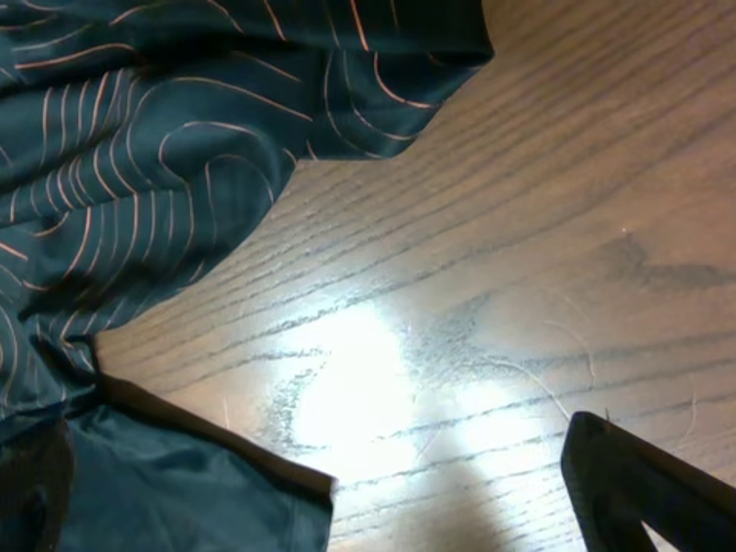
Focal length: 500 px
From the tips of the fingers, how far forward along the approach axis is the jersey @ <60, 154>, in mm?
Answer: Along the gripper's pointing direction, the jersey @ <60, 154> lies ahead of the fingertips by 141 millimeters.
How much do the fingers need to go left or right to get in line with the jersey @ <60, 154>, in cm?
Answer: The lateral move that lines the hand up with the jersey @ <60, 154> is 10.9 centimeters left.
